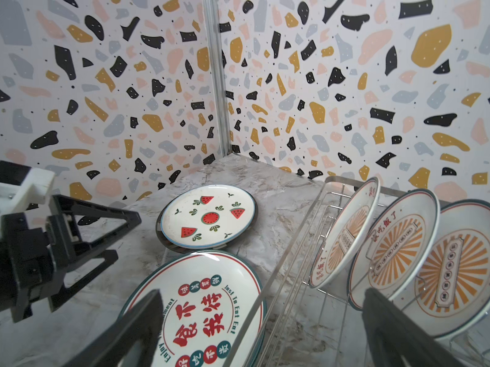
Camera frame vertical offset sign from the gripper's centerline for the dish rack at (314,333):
Down
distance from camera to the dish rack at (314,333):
291 mm
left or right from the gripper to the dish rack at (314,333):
Right
